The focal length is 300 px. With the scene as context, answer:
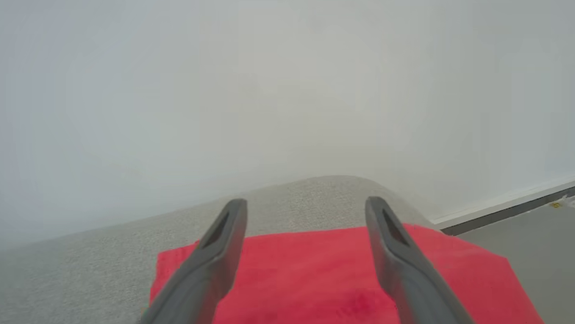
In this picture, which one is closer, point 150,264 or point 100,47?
point 150,264

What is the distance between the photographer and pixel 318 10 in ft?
1.318

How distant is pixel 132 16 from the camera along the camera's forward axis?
36.7cm

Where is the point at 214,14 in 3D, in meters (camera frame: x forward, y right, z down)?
(0.382, -0.085, -0.172)

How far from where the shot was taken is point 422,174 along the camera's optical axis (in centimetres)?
52.9

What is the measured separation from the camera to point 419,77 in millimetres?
459

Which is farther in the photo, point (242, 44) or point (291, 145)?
point (291, 145)

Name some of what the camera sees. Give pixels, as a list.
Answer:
- garment (305,322)

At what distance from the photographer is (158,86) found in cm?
39.7

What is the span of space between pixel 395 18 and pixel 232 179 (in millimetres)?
323

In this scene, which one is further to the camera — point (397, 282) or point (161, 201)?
point (161, 201)

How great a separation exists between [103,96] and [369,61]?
1.135 feet

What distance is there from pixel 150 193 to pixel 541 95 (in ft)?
2.262

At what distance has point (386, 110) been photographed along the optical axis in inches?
18.51

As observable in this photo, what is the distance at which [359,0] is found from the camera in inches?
16.01

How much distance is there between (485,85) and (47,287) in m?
0.615

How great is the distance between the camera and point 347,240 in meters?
0.262

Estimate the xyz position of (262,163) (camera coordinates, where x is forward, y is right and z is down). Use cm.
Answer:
(46.0, -3.7, 0.3)
